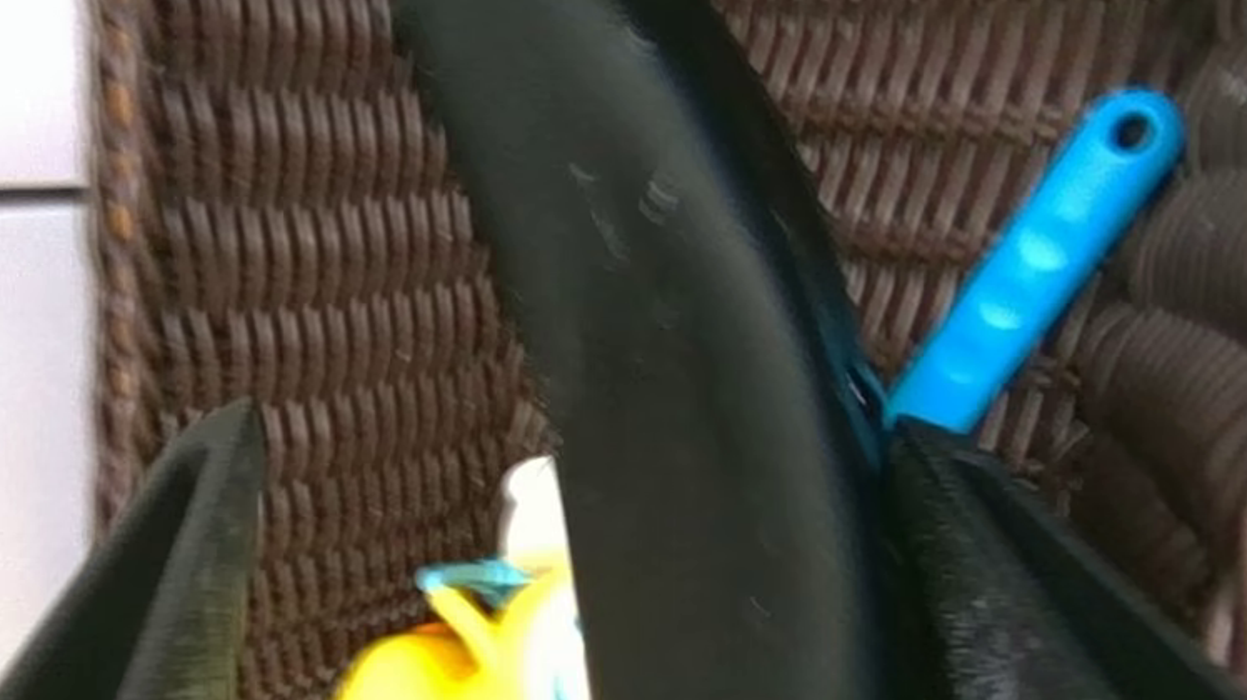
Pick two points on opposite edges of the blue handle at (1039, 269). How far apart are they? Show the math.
True size ≈ 1.5 cm
Endpoints: (998, 240), (1074, 294)
Size in pixels = √((1074 − 998)² + (294 − 240)²) = 93 px
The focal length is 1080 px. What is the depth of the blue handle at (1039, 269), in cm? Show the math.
Distance from the camera = focal length × true size / size in pixels = 1080 × 1.5 / 93 = 17.4 cm
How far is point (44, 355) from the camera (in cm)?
20.5
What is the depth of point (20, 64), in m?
0.18
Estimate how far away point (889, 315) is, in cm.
20.3
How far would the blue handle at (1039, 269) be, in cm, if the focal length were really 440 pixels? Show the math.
Distance from the camera = focal length × true size / size in pixels = 440 × 1.5 / 93 = 7.1 cm
